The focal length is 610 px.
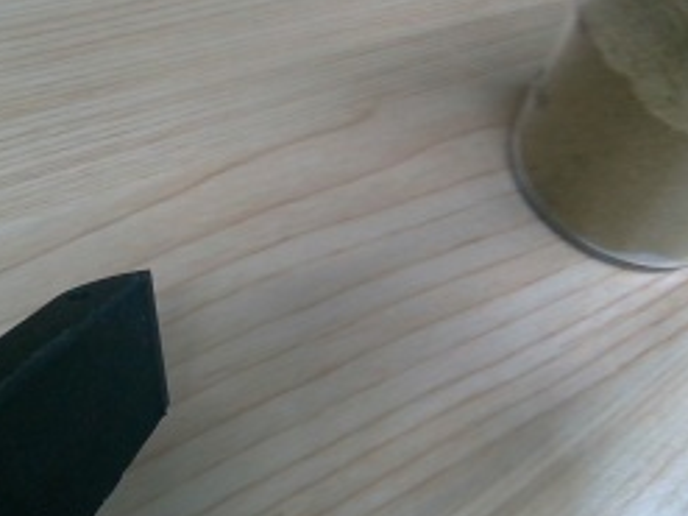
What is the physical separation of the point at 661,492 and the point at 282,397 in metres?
0.08

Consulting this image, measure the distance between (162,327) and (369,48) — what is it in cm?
10.4

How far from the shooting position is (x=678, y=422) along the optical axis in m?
0.13

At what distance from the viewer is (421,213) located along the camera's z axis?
0.15 meters

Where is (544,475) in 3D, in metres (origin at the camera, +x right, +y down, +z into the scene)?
(0.040, 0.043, 0.117)

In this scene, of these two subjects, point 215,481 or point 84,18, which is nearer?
point 215,481

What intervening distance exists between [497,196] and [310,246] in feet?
0.17

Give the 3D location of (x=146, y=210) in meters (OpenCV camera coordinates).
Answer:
(-0.043, -0.010, 0.136)

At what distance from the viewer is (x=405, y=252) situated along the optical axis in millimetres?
141

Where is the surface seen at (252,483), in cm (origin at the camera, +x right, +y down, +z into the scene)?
(-1.6, 4.0, 10.9)

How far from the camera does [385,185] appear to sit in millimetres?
151

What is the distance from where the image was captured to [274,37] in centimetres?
17.3

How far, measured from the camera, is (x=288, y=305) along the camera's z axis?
0.13 m

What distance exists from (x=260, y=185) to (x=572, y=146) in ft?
0.24

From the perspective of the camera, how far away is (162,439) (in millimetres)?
111

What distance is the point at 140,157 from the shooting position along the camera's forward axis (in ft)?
0.47

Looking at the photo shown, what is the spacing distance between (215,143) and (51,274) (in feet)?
0.16

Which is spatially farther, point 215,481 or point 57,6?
point 57,6

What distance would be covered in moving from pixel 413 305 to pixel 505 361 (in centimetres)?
2.3

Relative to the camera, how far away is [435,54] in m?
0.18
